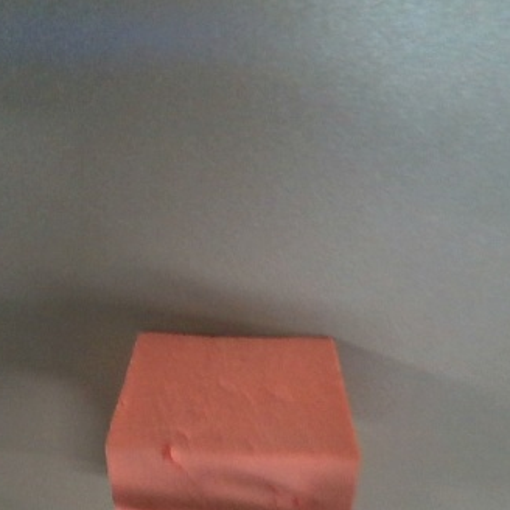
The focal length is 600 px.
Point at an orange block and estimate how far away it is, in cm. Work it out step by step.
Pixel: (230, 447)
Edges: (108, 474), (355, 481)
Apparent size = sqrt((355 - 108)^2 + (481 - 474)^2) = 247 px
Actual size ≈ 6.2 cm
Depth = focal length * actual size / apparent size = 600 * 6.2 / 247 = 15.1 cm
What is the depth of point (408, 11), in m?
0.150
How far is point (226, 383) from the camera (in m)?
0.173
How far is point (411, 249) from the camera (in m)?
0.177
